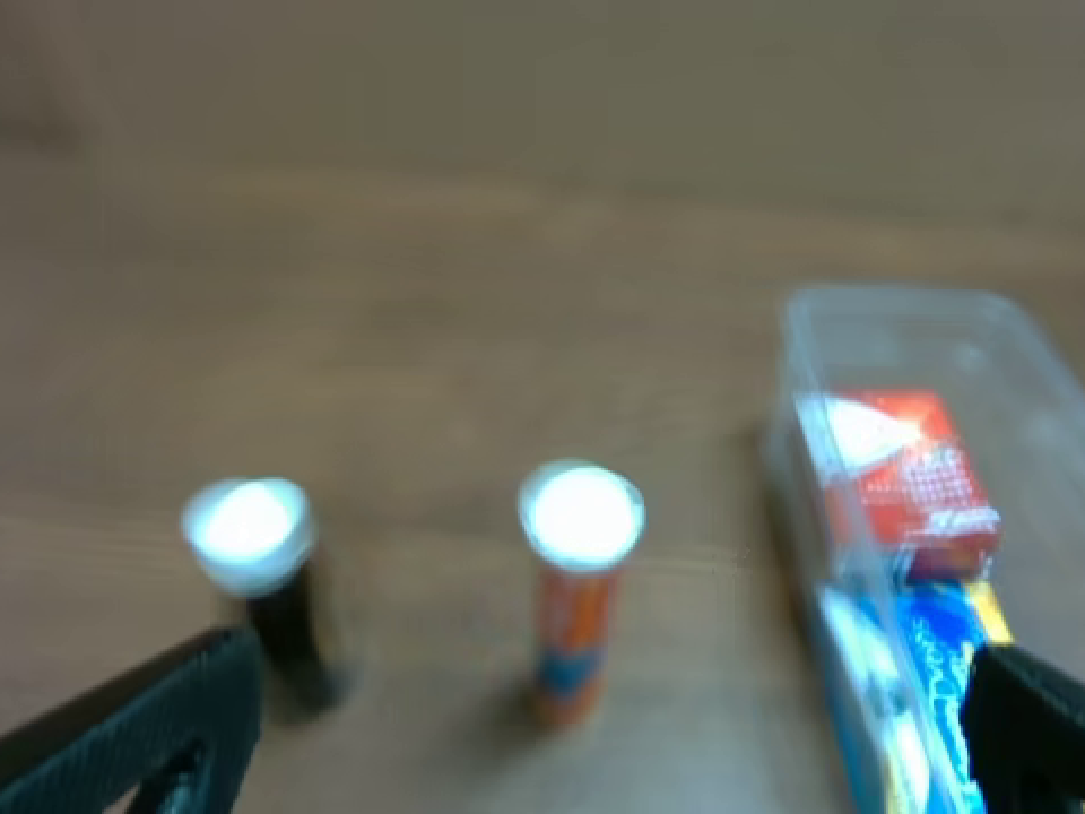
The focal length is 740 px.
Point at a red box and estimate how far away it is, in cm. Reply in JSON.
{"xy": [932, 516], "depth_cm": 33.1}
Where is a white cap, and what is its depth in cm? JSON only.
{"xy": [249, 516], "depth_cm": 24.8}
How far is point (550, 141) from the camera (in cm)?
62.4
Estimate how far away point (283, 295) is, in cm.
50.1
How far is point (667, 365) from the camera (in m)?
0.484
